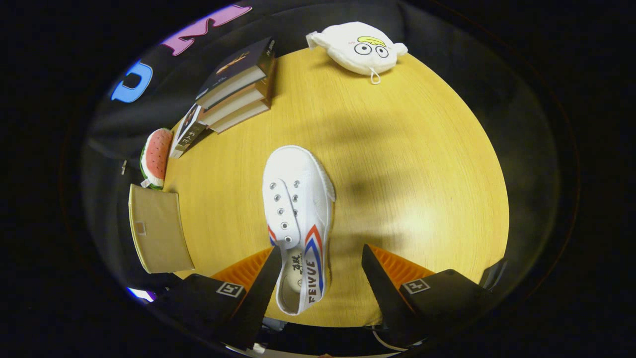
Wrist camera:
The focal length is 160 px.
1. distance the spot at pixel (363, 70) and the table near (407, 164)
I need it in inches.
approx. 8.5 inches
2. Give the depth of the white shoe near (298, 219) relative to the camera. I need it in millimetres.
approx. 170 millimetres
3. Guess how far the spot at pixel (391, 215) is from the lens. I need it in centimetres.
approx. 18.5 centimetres
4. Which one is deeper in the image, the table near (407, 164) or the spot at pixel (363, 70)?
the spot at pixel (363, 70)
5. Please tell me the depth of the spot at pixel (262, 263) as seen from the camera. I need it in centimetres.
approx. 10.8 centimetres
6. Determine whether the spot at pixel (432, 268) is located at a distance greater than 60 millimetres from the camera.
yes
